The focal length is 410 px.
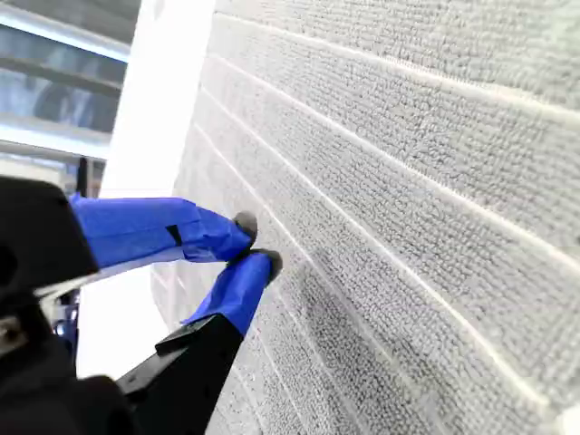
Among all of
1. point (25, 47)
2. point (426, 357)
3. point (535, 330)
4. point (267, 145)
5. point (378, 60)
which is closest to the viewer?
point (535, 330)

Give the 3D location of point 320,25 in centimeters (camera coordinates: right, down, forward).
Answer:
(1.1, -7.5, 16.2)

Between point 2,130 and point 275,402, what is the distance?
1787 mm

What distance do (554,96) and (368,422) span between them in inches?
3.63

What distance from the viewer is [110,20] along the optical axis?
1716mm

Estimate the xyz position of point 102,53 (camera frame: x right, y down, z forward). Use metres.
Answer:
(-0.811, -0.697, 1.752)

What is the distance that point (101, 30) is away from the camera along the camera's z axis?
1.715m

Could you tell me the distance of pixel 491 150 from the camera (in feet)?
0.305

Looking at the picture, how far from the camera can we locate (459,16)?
0.106 meters

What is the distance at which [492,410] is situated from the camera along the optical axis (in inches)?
3.35

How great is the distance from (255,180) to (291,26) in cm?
7.0

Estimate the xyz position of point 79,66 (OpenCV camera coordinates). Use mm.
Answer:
(-894, -627, 1718)

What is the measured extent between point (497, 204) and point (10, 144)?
1839 millimetres

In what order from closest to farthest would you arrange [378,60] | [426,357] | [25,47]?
[426,357] → [378,60] → [25,47]

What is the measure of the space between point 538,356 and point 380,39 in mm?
100

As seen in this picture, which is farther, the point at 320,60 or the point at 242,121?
the point at 242,121

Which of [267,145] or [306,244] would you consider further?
[267,145]

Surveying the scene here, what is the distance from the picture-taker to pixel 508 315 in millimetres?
85

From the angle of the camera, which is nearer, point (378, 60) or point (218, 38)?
point (378, 60)

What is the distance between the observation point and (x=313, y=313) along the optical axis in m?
0.141

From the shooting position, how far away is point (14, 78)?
1622 millimetres

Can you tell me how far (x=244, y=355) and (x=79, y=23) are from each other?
1.918m

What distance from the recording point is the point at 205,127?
266mm
